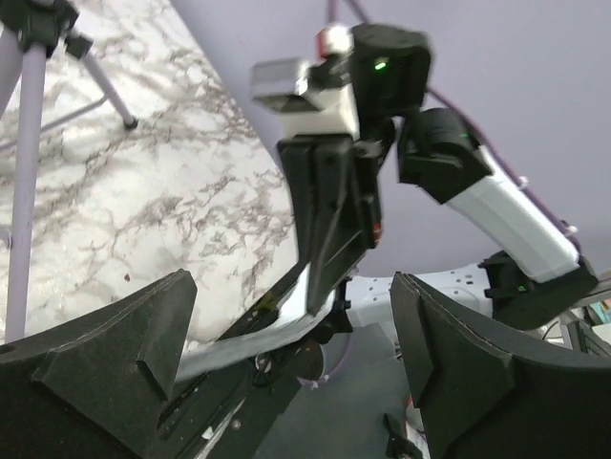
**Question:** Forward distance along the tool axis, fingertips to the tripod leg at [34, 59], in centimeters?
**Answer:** 18.0 cm.

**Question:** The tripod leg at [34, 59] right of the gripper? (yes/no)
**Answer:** No.

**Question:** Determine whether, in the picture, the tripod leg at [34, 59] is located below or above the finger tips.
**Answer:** Above.

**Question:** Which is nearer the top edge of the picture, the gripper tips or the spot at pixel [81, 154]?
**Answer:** The spot at pixel [81, 154].

